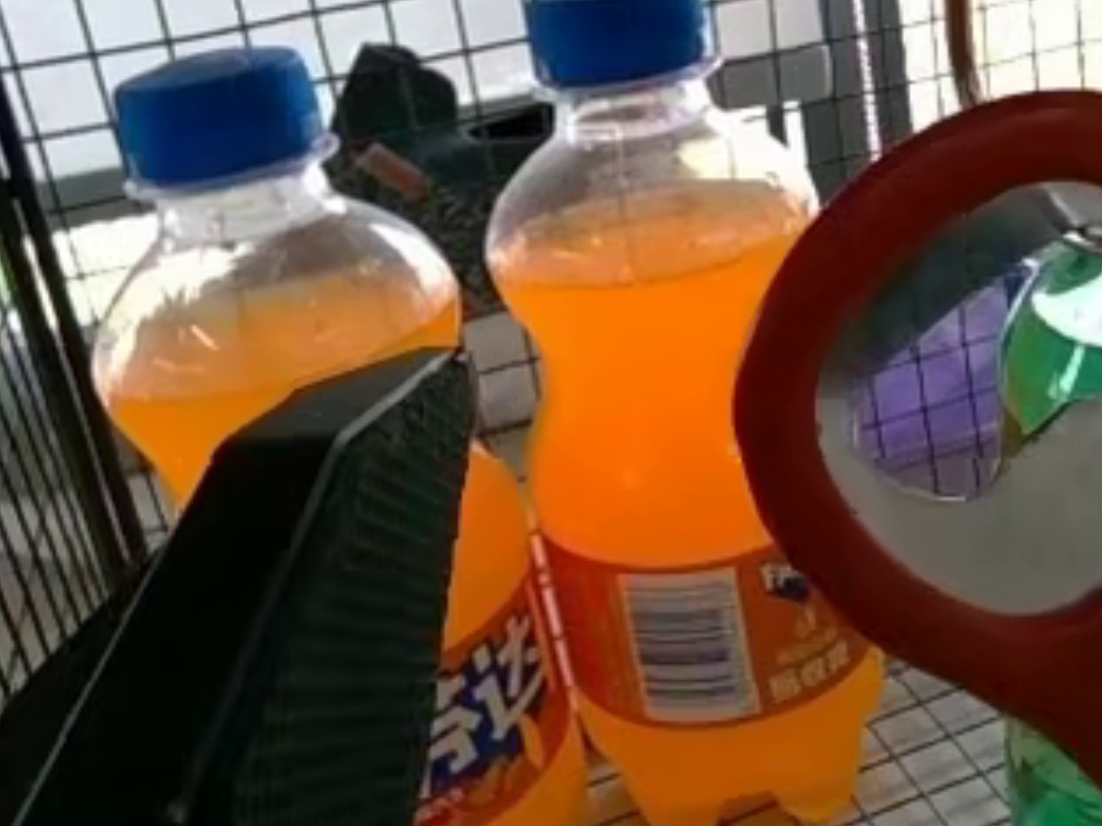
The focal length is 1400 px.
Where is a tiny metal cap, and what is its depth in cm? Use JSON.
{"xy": [613, 26], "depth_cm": 23.7}
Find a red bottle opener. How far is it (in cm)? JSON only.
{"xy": [1086, 596], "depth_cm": 12.4}
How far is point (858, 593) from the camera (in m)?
0.12
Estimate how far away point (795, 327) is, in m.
0.12
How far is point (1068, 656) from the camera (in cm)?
12.5
